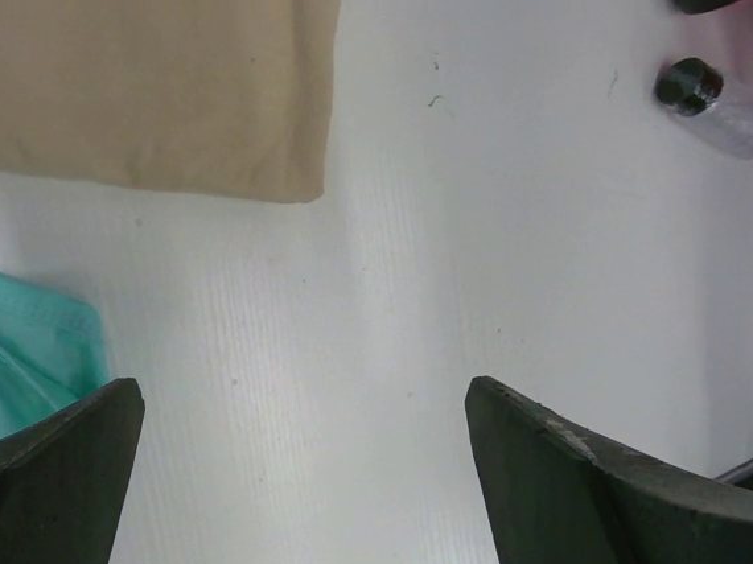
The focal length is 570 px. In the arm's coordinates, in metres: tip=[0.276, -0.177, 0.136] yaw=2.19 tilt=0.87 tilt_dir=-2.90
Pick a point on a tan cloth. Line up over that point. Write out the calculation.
Tan cloth: pixel (163, 94)
Going straight down, the gripper lands at: (196, 334)
Error right in the image ≈ -0.017 m
Error up in the image ≈ 0.100 m
Image right, in the arm's axes = (cos(yaw), sin(yaw)) = (cos(2.19), sin(2.19)) = (-0.580, 0.814)
Image up, in the arm's axes = (-sin(yaw), cos(yaw)) = (-0.814, -0.580)
Move = error right × image right + error up × image up = -0.017 × (-0.580, 0.814) + 0.100 × (-0.814, -0.580) = (-0.072, -0.072) m
Goal = tip + move = (0.276, -0.177) + (-0.072, -0.072) = (0.204, -0.249) m
Length of the move = √((-0.072)² + (-0.072)²) = 0.102 m
Lined up before the move (within 0.02 m)? 0.102 ≥ 0.02, so no
